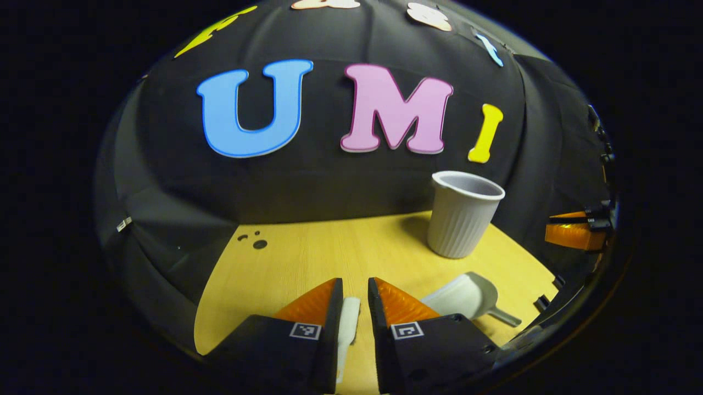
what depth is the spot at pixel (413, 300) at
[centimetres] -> 9.7 centimeters
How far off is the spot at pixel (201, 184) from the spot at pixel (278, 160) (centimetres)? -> 28.5 centimeters
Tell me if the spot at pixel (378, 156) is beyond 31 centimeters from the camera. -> yes
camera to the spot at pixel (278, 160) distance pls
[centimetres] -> 43.6 centimeters
